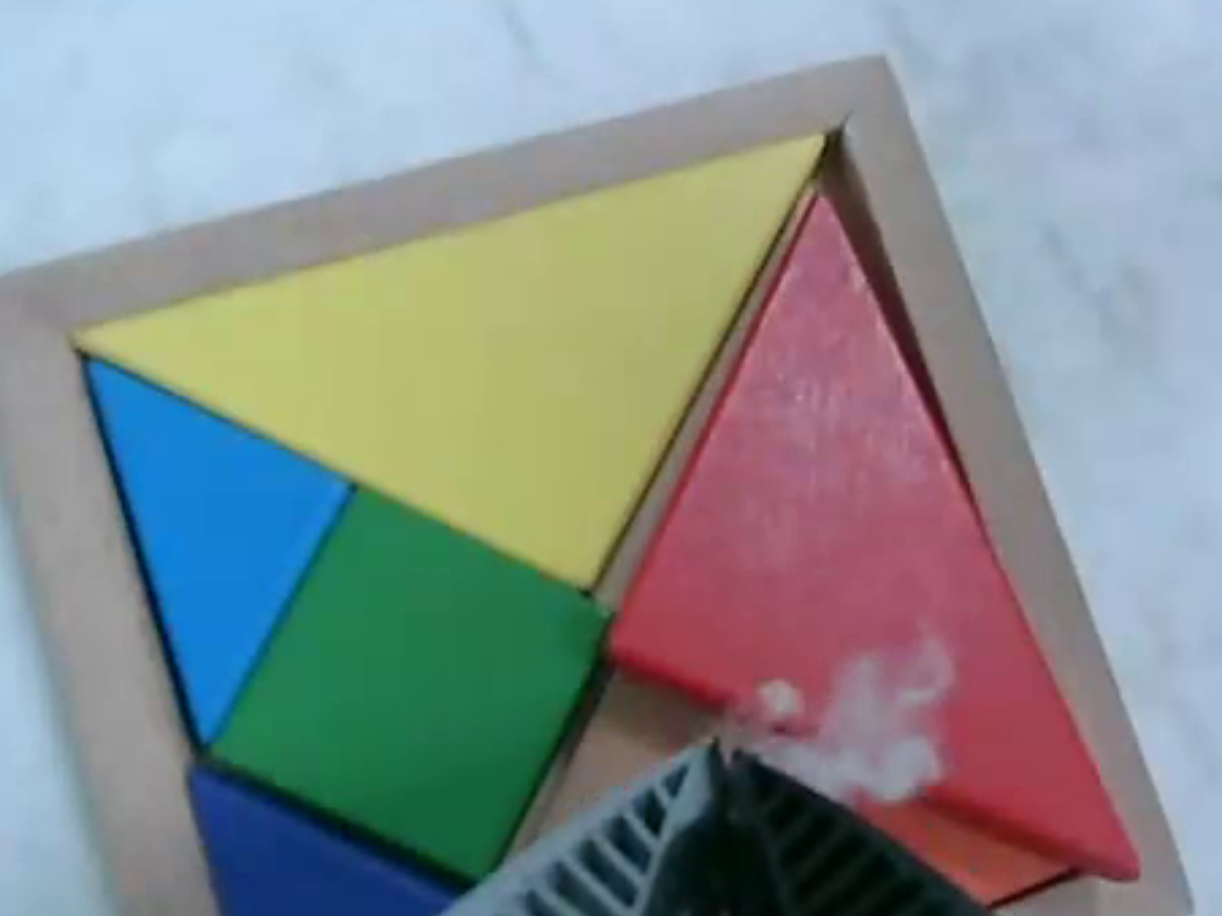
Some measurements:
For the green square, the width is 36 mm.
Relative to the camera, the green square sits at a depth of 149 mm.
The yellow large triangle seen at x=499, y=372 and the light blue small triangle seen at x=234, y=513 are 36 mm apart.
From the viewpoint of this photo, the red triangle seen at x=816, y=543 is 153 mm away.
